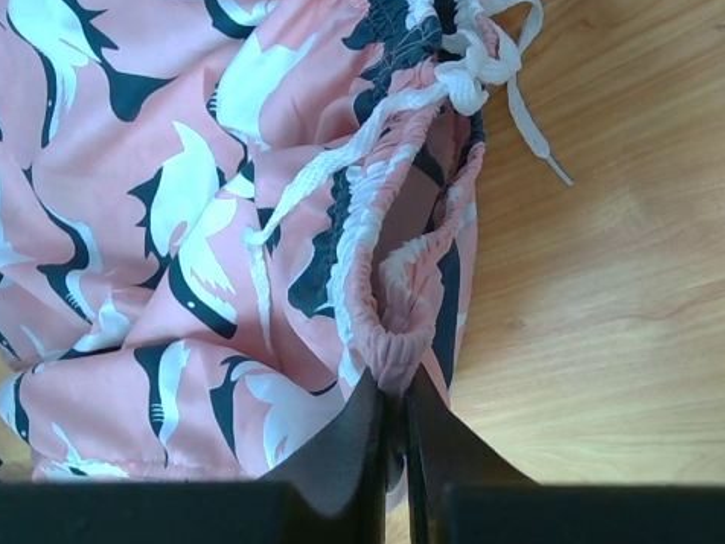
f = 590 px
depth reading for the spot at (317, 118) (centimeters) ... 24.9
farthest of the spot at (264, 61) and the spot at (660, 2) ... spot at (264, 61)
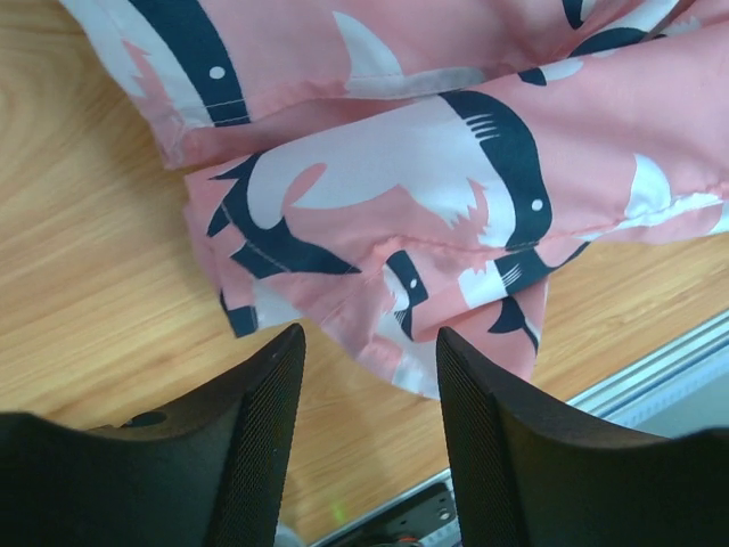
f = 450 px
depth reading for the spot at (513, 271) (centimeters) ... 22.5
farthest of the spot at (486, 309) and the spot at (423, 479) ... spot at (423, 479)
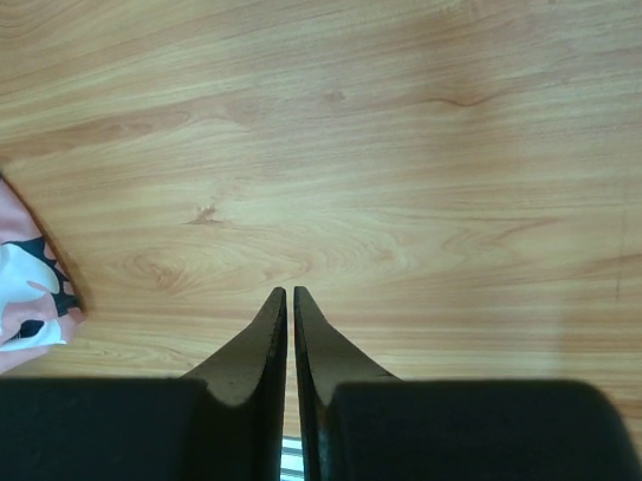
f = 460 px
depth reading for the spot at (460, 363) (centimeters) ... 28.0
farthest of the spot at (572, 1) and the spot at (605, 209) ... spot at (605, 209)
